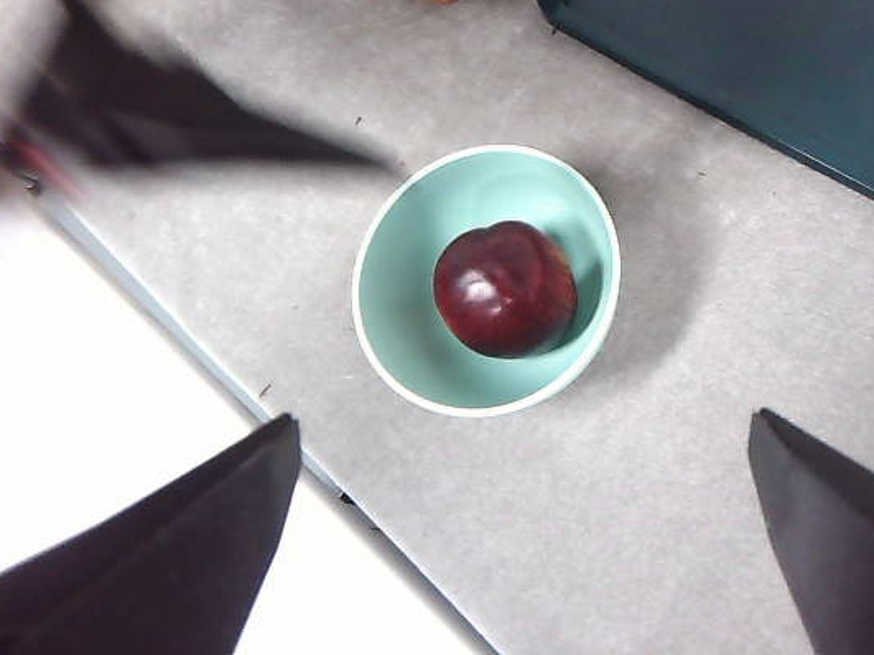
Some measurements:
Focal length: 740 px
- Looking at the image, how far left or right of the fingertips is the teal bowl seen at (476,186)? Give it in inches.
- left by 0.9 in
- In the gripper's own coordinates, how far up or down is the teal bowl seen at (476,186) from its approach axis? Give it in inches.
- down by 0.9 in
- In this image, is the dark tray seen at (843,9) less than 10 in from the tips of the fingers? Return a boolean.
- false
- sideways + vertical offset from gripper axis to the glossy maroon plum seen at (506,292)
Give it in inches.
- left by 0.3 in, down by 1.9 in
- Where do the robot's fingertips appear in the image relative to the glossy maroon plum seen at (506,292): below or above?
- below
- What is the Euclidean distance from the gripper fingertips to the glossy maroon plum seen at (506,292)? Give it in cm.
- 17.8 cm
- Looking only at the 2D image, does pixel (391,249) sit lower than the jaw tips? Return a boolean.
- false
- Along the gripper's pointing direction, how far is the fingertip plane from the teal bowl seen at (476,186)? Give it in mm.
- 236 mm
